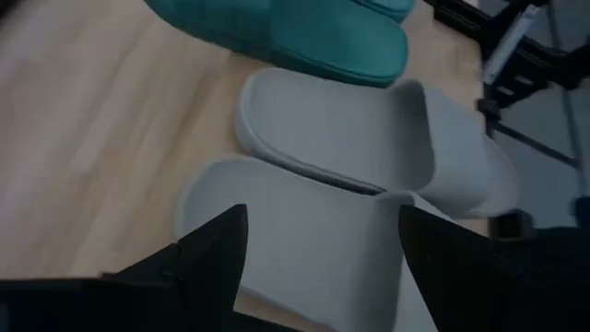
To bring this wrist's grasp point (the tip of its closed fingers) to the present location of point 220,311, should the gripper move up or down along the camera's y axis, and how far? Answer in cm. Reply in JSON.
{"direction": "down", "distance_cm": 1.9}

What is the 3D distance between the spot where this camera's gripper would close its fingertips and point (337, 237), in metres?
0.102

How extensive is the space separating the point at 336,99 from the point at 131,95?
0.877 ft

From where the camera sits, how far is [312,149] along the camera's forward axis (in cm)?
22.5

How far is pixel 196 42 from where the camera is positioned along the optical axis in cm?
42.2

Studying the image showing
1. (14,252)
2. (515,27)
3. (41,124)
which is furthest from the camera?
(515,27)

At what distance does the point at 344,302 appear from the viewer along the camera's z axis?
190mm

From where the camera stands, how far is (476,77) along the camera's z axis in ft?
2.047

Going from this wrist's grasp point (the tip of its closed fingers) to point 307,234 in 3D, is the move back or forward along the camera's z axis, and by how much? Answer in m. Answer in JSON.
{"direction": "forward", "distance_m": 0.090}

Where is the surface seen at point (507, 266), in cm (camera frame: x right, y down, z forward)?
(4.4, 2.0, 6.2)

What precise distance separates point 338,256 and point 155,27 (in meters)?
0.398

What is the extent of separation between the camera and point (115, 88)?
363 mm

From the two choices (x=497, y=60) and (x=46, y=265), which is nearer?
(x=46, y=265)

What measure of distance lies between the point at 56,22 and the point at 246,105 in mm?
332

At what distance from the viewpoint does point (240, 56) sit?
259 mm

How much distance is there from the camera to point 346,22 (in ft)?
0.923

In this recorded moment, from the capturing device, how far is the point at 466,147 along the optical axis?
0.240 metres

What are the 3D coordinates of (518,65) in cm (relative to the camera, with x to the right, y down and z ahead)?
(51.9, -24.3, 69.2)

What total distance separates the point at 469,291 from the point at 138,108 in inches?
15.40

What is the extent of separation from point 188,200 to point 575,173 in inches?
109.97

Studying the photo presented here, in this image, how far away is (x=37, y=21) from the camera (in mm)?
358

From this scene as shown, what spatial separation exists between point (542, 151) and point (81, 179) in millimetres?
2603

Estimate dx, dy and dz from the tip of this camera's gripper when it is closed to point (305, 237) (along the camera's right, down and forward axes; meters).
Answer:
(-0.004, 0.026, 0.089)

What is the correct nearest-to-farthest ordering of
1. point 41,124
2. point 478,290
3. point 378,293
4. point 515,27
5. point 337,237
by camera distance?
1. point 478,290
2. point 378,293
3. point 337,237
4. point 41,124
5. point 515,27

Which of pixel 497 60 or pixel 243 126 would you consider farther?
pixel 497 60

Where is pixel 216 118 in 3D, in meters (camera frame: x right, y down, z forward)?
(-0.063, -0.040, 0.232)

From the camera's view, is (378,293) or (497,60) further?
(497,60)
